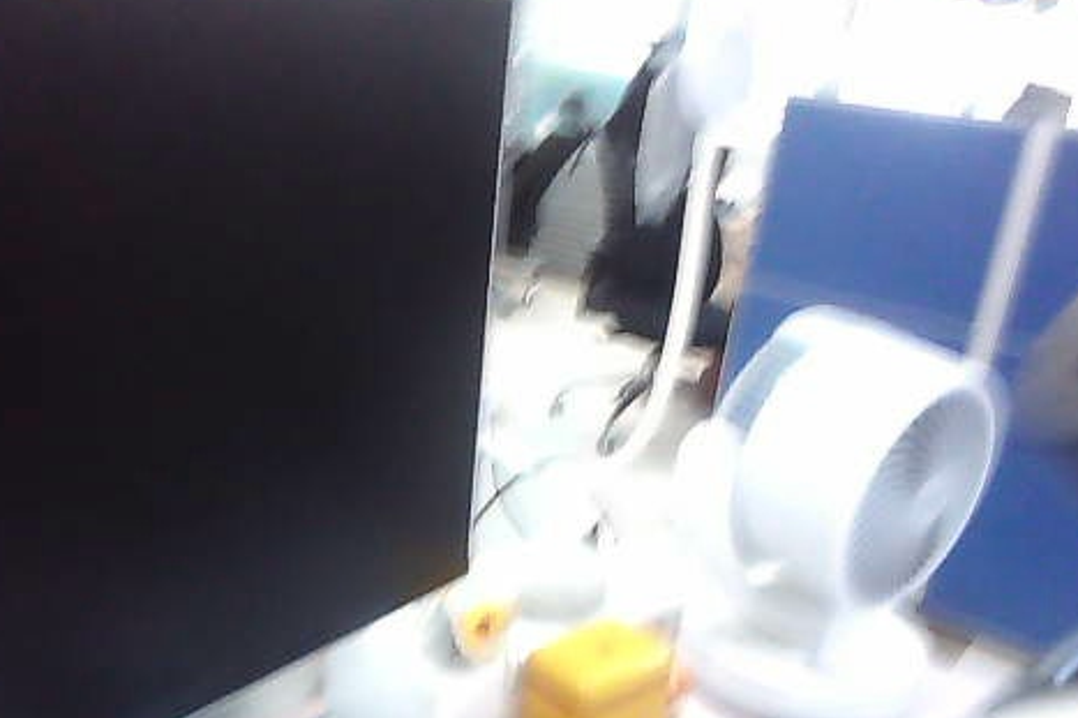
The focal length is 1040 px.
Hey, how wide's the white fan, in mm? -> 225
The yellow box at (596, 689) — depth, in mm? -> 627
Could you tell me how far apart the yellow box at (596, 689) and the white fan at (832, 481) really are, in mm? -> 246
